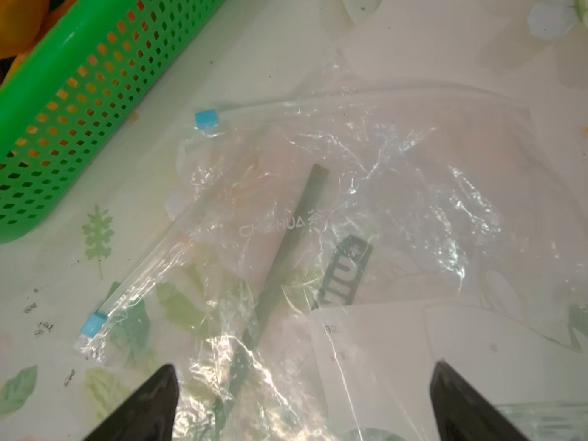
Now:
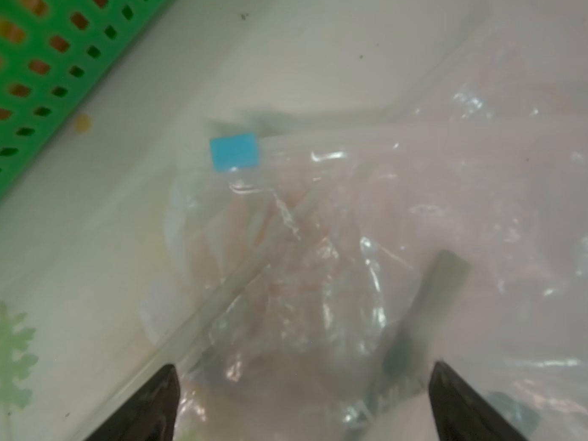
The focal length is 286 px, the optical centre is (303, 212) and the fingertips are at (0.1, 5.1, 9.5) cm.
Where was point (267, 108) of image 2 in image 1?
[224, 101]
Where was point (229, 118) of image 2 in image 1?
[206, 106]
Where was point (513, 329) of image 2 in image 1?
[352, 200]
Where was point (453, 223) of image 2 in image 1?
[318, 150]
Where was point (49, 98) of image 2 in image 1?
[119, 104]
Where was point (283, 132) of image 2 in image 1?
[230, 109]
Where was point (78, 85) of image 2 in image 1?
[134, 97]
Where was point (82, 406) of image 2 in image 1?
[136, 254]
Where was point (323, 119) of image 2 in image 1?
[249, 102]
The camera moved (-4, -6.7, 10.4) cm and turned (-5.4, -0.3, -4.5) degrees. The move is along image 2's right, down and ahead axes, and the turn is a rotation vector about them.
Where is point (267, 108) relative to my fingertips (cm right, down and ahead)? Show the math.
Same point in image 1: (224, 101)
Lens distortion: small, but non-square pixels can throw off triangulation
Estimated depth ~ 10.8 cm
Right of the camera ~ -1.4 cm
Down from the camera ~ -3.7 cm
From the fingertips = (right, down, depth) - fingertips = (-1.4, -3.7, 10.8) - (0.1, 5.1, 9.5) = (-1.5, -8.8, 1.3) cm
Would closing now pinch that exact spot? no
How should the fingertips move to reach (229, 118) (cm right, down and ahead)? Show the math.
Same point in image 1: (206, 106)
Lens distortion: small, but non-square pixels can throw off triangulation
Estimated depth ~ 10.7 cm
Right of the camera ~ -2.8 cm
Down from the camera ~ -3.3 cm
From the fingertips = (right, down, depth) - fingertips = (-2.8, -3.3, 10.7) - (0.1, 5.1, 9.5) = (-2.9, -8.4, 1.2) cm
Would closing now pinch that exact spot? no
